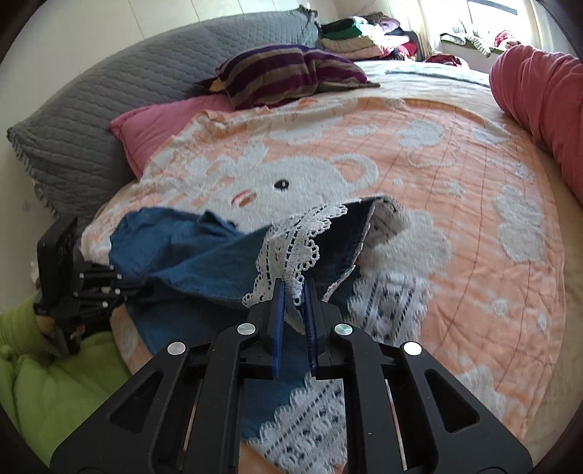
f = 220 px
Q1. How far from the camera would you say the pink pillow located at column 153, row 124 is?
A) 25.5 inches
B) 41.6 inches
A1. A)

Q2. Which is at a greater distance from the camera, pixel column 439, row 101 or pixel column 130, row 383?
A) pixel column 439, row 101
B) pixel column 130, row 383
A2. A)

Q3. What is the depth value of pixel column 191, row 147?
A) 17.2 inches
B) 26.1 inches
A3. B)

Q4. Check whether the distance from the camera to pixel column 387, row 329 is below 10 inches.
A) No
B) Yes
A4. B)

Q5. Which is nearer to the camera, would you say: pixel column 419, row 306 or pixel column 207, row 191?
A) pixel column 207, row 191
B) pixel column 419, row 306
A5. B)

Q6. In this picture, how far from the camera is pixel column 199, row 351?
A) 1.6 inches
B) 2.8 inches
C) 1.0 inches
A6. B)

